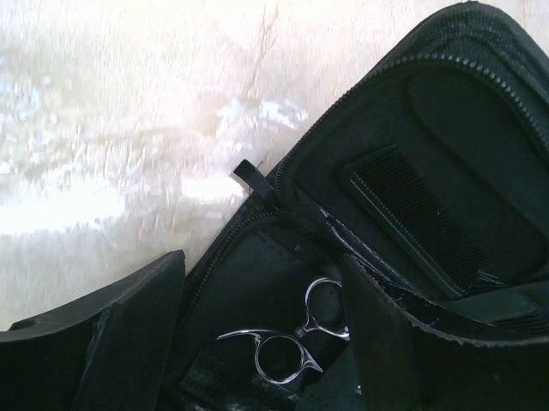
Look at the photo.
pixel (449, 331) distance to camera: 6.8 centimeters
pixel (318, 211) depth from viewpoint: 14.2 centimeters
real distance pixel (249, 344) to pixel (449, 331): 10.3 centimeters
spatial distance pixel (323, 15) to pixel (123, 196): 13.5 centimeters
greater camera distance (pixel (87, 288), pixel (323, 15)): pixel (323, 15)
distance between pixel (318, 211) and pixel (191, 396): 9.8 centimeters
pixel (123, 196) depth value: 14.5 centimeters
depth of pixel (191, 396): 14.5 centimeters
